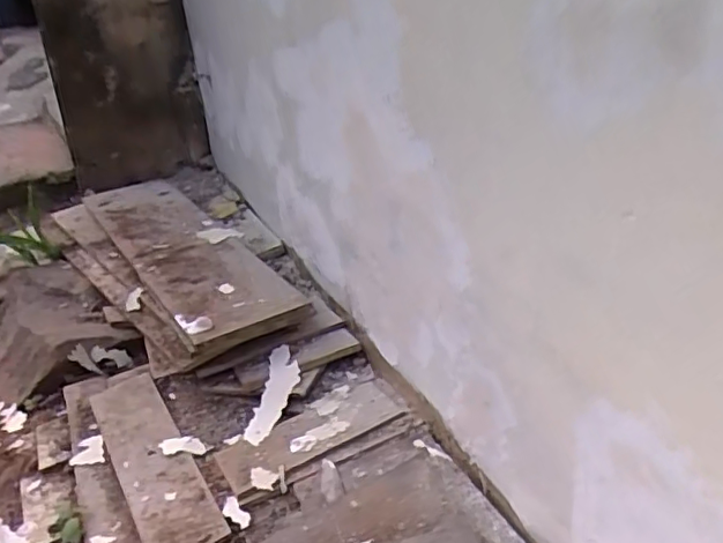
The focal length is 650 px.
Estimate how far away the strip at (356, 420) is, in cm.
71.2
